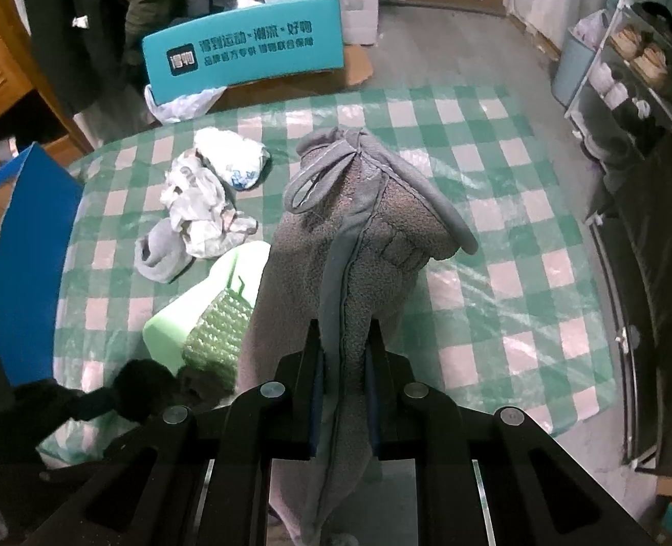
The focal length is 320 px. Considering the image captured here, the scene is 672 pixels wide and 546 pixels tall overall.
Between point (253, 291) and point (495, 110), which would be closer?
point (253, 291)

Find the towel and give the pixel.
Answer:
(356, 253)

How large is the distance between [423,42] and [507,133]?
1014 mm

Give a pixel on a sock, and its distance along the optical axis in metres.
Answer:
(159,256), 0.256 metres

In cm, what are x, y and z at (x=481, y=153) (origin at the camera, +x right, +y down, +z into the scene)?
(16.1, -13.0, 30.4)

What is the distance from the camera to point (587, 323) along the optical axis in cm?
22.6

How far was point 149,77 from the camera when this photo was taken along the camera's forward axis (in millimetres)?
403

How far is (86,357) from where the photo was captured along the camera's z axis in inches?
9.77

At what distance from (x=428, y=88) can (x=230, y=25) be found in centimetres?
33.1

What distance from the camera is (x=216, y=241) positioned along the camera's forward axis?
0.281 meters

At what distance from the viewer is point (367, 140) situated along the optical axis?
4.13 inches

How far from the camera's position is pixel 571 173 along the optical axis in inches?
28.68

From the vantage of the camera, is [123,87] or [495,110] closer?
[495,110]

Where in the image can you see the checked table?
[510,207]

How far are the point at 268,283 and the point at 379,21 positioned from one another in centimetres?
144.9

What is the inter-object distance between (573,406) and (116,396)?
0.365 meters

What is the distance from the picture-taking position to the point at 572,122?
79.5cm

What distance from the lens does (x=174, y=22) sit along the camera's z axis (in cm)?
36.6

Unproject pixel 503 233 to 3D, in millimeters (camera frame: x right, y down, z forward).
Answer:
(164, -37, 277)

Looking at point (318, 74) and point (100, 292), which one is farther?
point (318, 74)

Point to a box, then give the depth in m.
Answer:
[243, 56], 0.414 m
